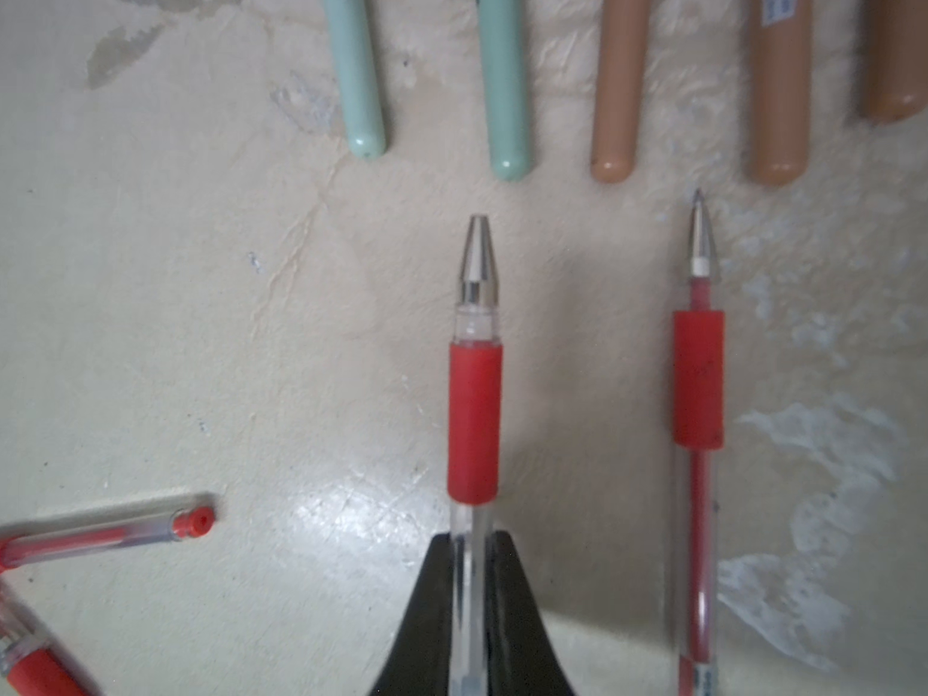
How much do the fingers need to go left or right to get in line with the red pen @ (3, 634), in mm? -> 169 mm left.
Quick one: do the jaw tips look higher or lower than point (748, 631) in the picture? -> Higher.
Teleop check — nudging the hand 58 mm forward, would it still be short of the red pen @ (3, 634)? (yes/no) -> No.
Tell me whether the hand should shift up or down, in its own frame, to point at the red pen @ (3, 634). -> Down.
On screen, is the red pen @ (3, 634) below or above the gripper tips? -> Below.
